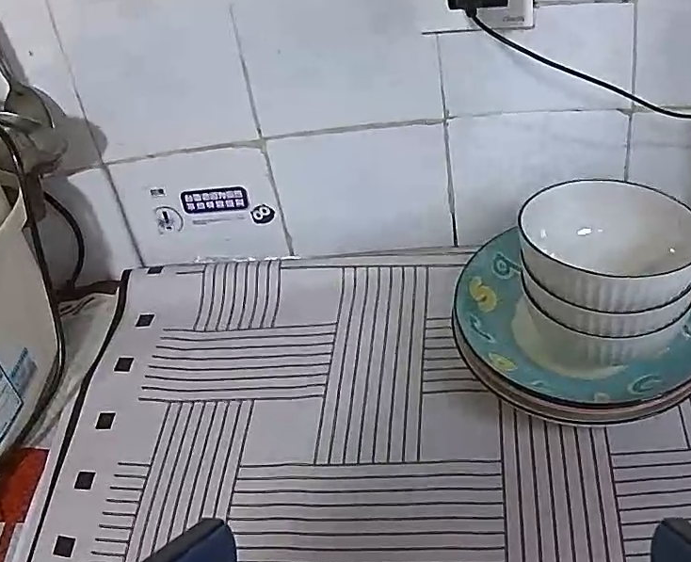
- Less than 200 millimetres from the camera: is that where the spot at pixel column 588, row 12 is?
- No
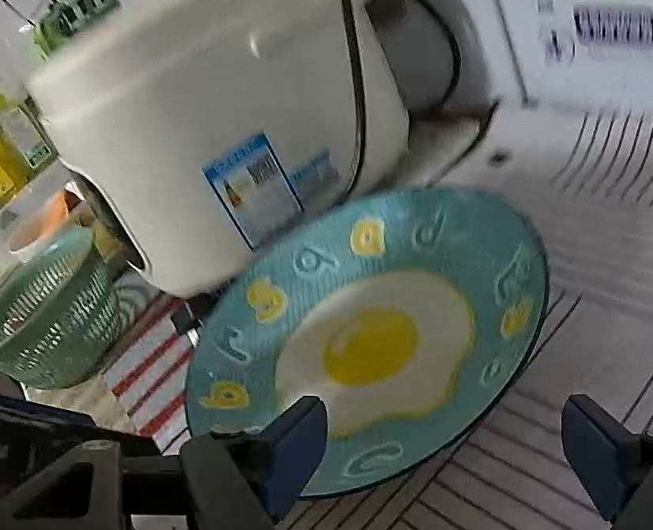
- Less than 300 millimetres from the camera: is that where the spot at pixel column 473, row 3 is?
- No
